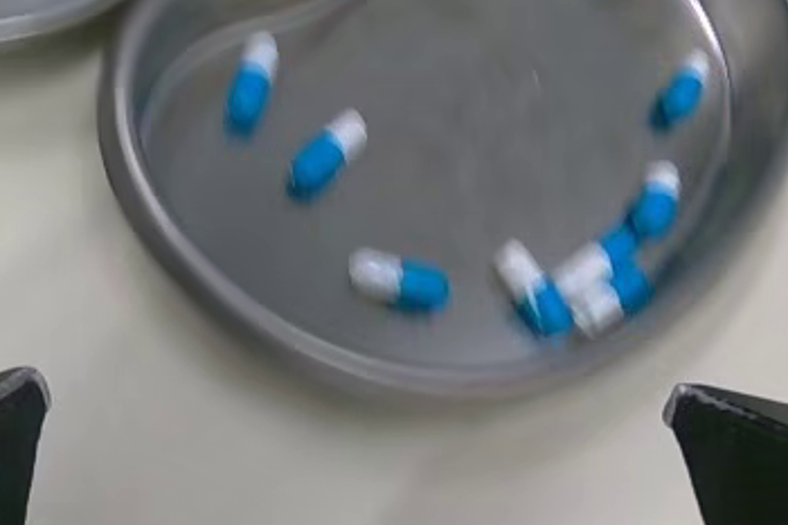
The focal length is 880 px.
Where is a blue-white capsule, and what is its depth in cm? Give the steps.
Pixel: (397, 282)
Endpoints: (349, 270), (448, 295)
Size in the image = sqrt((448 - 349)**2 + (295 - 270)**2) = 102 px
Real size ~ 2.0 cm
Distance = focal length * real size / size in the image = 880 * 2.0 / 102 = 17.3 cm
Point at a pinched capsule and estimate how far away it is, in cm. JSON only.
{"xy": [336, 147], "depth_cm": 18.4}
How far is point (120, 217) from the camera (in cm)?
17.0
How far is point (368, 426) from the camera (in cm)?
16.5
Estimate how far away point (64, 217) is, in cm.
16.7
